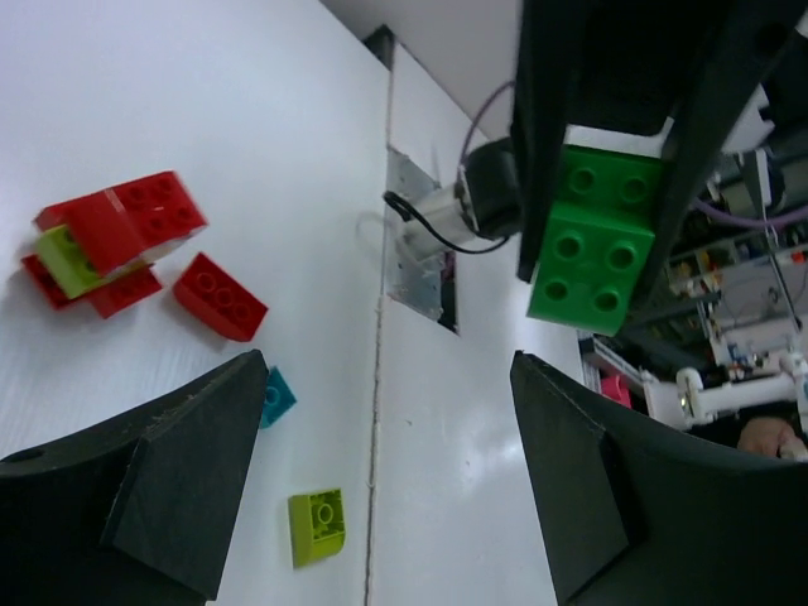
Which way, right or left, would I slide the gripper in a photo edit to move it away from the green lego at x=316, y=514?
=> right
Does `assert z(the green lego at x=316, y=514) >= z(the green brick at x=59, y=253)` pass, with z the distance along the camera's optical axis?
=> yes
Would pulling the green brick at x=59, y=253 toward the green lego at x=316, y=514 mean dragging it to the right in the image?
=> yes
Which image half, right or left, should the arm drop a lid in so it shares a side with the green brick at x=59, y=253?
=> left
